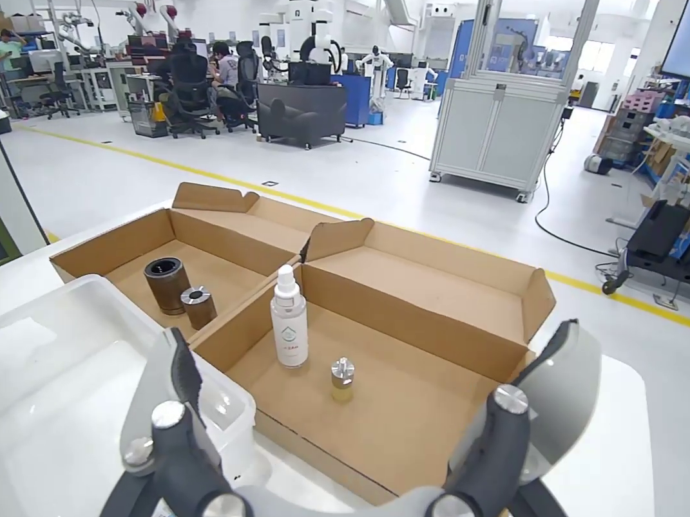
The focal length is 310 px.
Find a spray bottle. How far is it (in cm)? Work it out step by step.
Location: (289, 326)
Edge pixels: (271, 317), (306, 315)
Span in pixels = sqrt((306 - 271)**2 + (317 - 315)**2) = 35 px
True span ~ 3.9 cm
Depth = focal length * true span / span in pixels = 310 * 3.9 / 35 = 34.5 cm
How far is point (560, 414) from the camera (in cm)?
8.3
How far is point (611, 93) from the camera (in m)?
4.184
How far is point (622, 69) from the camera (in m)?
3.979
